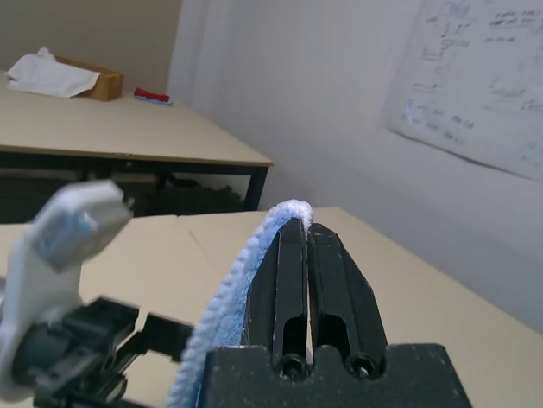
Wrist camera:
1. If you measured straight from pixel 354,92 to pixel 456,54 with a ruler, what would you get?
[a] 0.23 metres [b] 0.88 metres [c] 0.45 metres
[c] 0.45 metres
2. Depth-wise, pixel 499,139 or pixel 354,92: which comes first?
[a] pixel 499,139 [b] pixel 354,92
[a] pixel 499,139
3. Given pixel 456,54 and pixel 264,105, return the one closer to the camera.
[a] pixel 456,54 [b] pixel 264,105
[a] pixel 456,54
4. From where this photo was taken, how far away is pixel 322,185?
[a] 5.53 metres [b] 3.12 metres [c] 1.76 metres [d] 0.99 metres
[c] 1.76 metres
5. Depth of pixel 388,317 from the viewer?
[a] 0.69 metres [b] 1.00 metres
[a] 0.69 metres
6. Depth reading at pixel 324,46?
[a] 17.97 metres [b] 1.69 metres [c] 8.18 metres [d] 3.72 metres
[b] 1.69 metres
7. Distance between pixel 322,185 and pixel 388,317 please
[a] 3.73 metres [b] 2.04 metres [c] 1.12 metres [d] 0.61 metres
[c] 1.12 metres
